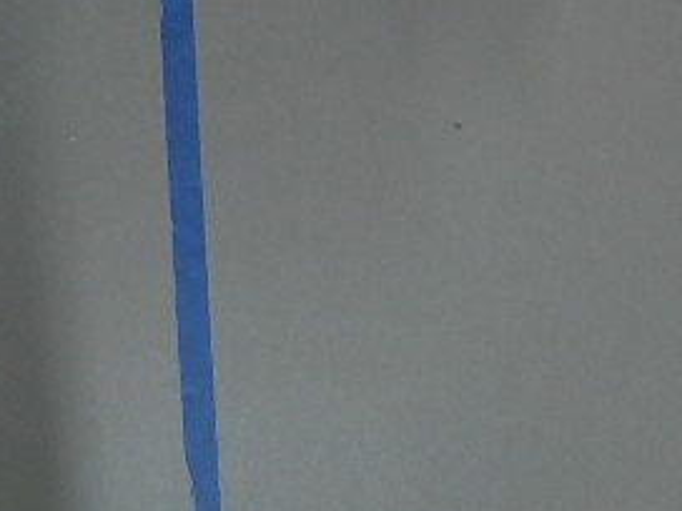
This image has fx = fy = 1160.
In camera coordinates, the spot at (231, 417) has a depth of 35.6 centimeters.
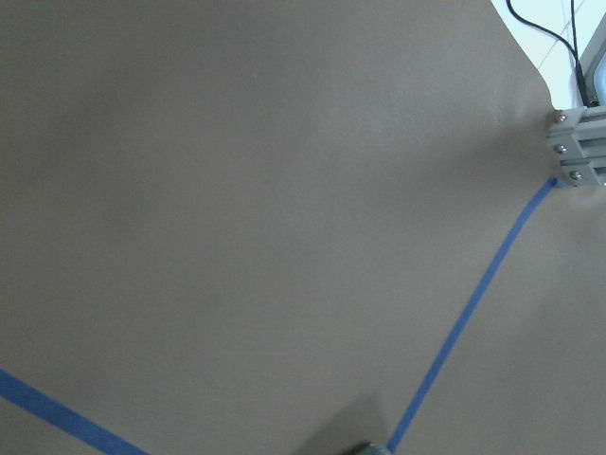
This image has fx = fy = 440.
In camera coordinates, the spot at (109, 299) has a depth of 22.7 centimeters.
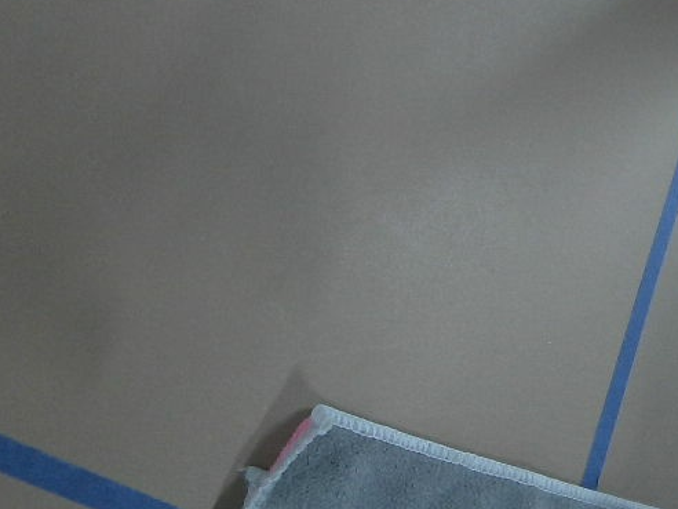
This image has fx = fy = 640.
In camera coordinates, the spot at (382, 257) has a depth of 26.5 centimeters.
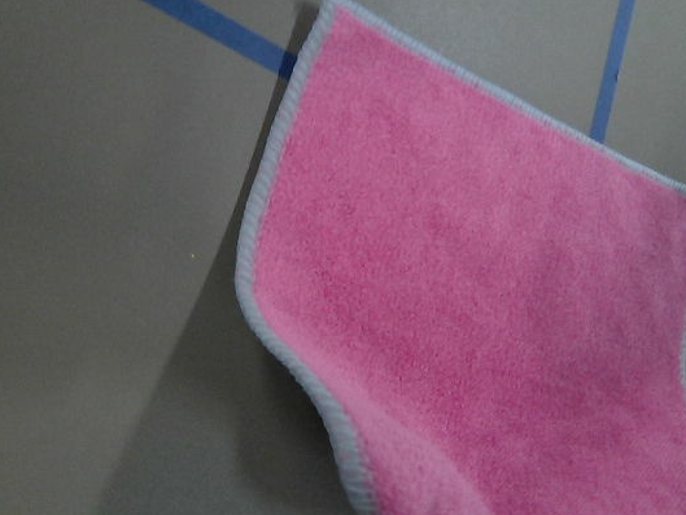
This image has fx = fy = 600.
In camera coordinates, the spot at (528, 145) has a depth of 27.3 centimeters.
